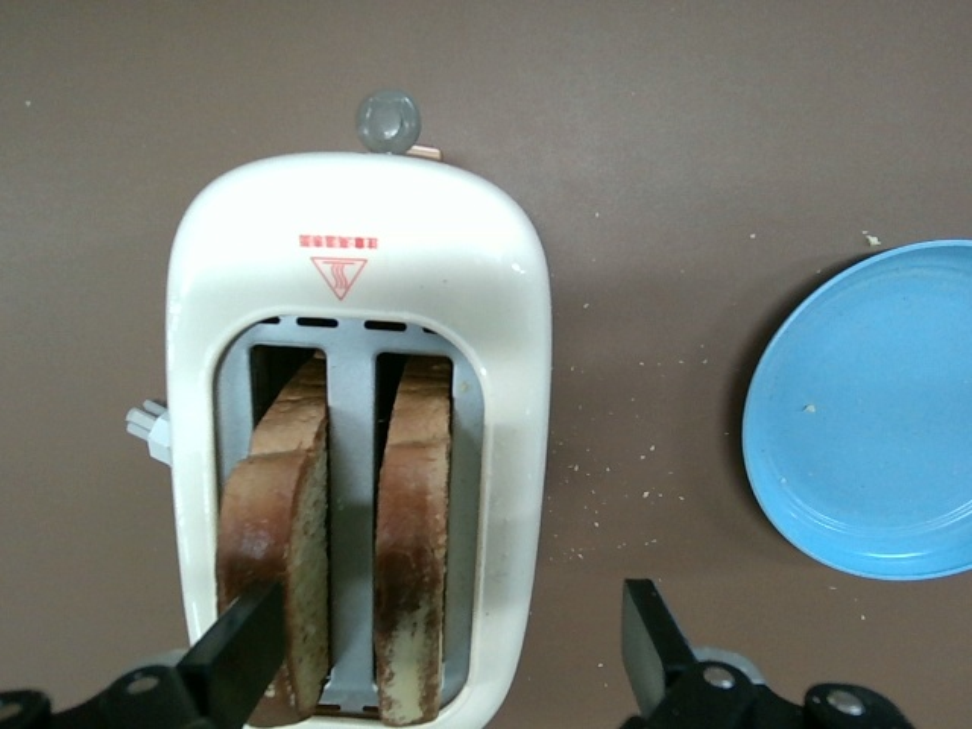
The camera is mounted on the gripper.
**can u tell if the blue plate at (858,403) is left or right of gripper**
right

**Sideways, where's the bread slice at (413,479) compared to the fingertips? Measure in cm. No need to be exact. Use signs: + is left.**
1

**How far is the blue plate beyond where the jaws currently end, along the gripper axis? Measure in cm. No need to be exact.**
18

